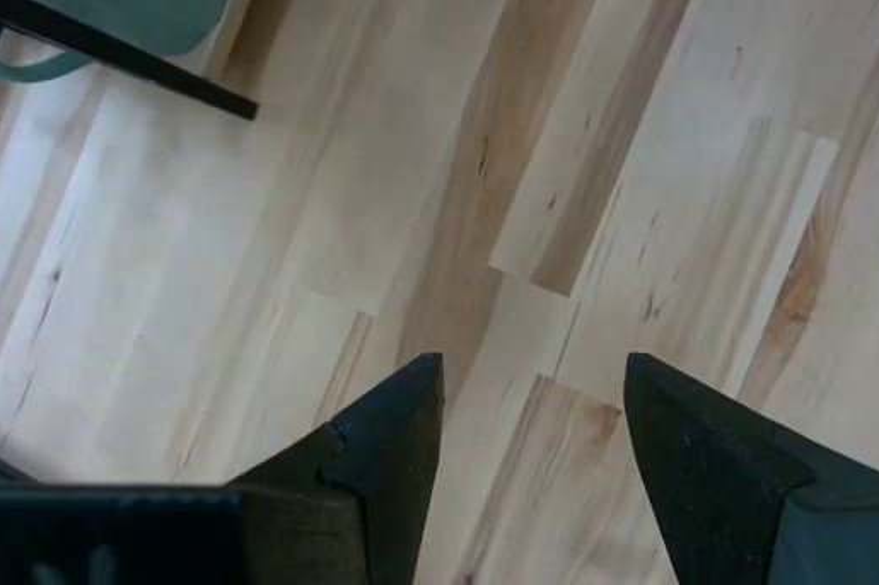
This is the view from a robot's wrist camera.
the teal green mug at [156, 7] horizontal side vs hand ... left
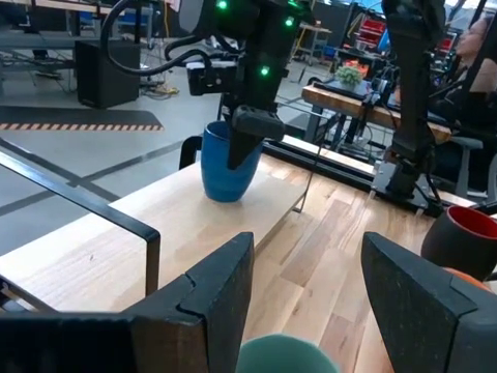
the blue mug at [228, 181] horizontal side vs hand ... left
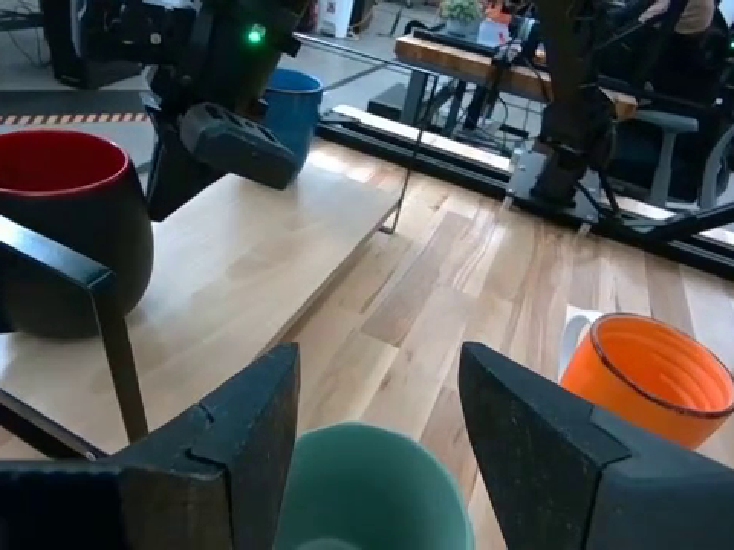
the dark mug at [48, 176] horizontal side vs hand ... left
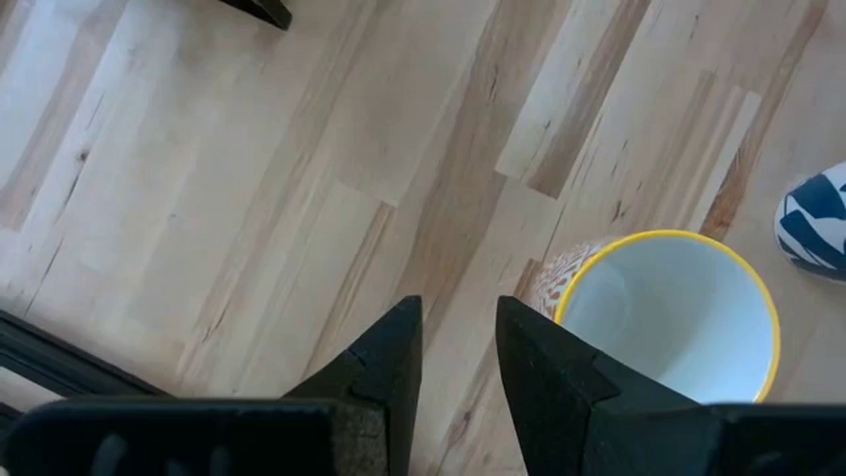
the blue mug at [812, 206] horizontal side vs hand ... right
